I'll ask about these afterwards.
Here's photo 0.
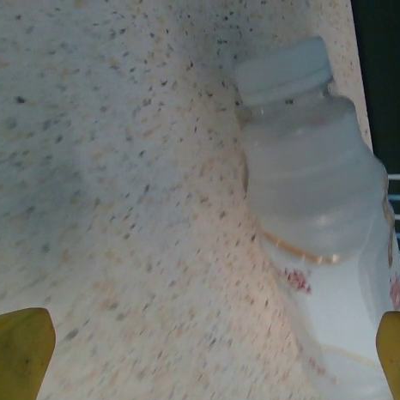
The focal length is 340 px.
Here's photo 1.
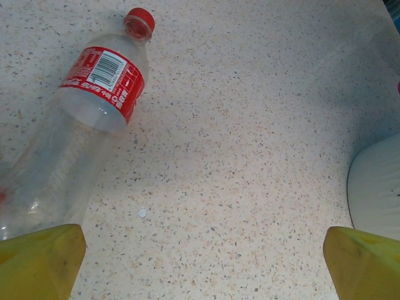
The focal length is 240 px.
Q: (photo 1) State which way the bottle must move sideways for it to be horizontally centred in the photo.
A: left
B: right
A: B: right
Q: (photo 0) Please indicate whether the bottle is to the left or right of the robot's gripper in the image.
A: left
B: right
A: B: right
